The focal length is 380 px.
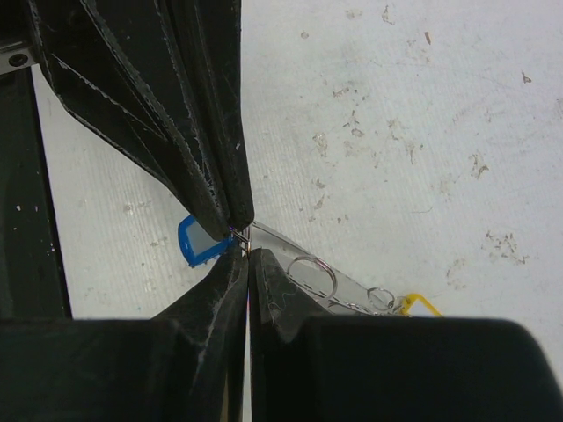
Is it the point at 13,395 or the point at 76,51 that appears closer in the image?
the point at 13,395

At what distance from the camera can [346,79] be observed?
334 mm

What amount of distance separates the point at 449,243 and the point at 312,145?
0.137 m

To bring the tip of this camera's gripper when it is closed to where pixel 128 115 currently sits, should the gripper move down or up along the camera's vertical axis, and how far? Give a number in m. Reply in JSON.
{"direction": "up", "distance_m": 0.051}

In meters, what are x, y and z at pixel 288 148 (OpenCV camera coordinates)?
(0.005, -0.052, 0.320)

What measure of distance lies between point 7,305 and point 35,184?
0.098 metres

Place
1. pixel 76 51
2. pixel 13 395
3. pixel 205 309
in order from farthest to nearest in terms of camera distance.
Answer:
1. pixel 76 51
2. pixel 205 309
3. pixel 13 395

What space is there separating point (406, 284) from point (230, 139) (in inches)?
9.45

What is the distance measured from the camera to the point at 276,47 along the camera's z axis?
33.4 centimetres

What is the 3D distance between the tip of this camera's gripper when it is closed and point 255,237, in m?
0.157

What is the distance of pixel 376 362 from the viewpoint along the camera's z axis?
0.106 ft

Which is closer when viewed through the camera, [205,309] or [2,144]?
[205,309]

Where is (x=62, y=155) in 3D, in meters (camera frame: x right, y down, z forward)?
(-0.183, -0.047, 0.304)

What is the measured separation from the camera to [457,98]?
339 millimetres

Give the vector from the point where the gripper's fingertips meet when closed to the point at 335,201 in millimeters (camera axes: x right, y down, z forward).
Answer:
(57, -25, 167)

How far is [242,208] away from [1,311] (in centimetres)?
26.7

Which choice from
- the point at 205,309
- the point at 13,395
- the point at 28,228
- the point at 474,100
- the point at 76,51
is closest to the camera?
the point at 13,395

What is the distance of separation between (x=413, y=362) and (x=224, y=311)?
0.189ft

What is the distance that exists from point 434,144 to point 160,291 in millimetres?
256

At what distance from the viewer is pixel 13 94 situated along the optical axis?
1.007 feet

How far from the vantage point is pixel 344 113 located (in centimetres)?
32.9

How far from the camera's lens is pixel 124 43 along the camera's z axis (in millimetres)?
88

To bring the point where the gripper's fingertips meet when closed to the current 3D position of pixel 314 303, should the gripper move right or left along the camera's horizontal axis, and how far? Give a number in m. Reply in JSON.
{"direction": "right", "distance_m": 0.021}

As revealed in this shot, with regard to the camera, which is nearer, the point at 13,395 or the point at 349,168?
the point at 13,395

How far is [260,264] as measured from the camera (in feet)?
0.402

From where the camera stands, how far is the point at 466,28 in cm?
35.1

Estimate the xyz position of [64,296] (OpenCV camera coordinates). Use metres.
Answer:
(-0.170, 0.067, 0.287)
